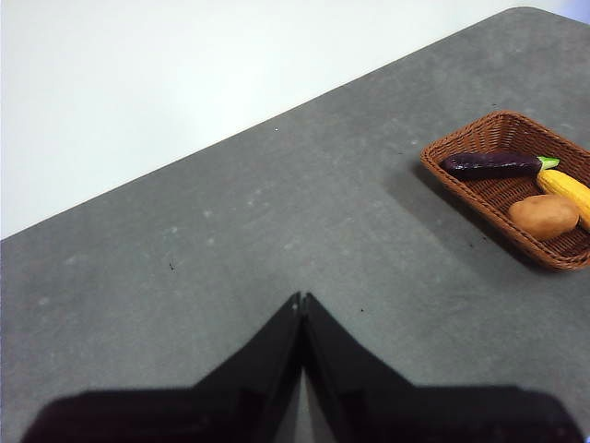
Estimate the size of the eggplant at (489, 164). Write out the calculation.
Real span ≈ 17.3 cm
Edges: (442, 167), (558, 162)
Span in pixels = √((558 − 442)² + (167 − 162)²) = 116 px
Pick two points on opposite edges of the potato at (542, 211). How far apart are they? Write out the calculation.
Real span ≈ 6.0 cm
Edges: (537, 196), (553, 238)
Span in pixels = √((553 − 537)² + (238 − 196)²) = 45 px
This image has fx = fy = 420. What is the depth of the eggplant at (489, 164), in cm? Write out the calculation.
Depth = focal length × real span / span in pixels = 420 × 17.3 / 116 = 62.6 cm
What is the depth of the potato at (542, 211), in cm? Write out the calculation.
Depth = focal length × real span / span in pixels = 420 × 6.0 / 45 = 56.0 cm
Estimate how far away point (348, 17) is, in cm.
87.5
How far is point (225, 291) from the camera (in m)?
0.643
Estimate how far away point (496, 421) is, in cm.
5.2
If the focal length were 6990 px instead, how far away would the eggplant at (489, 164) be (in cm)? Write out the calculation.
Depth = focal length × real span / span in pixels = 6990 × 17.3 / 116 = 1042.5 cm
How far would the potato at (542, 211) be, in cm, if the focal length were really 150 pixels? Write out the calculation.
Depth = focal length × real span / span in pixels = 150 × 6.0 / 45 = 20.0 cm
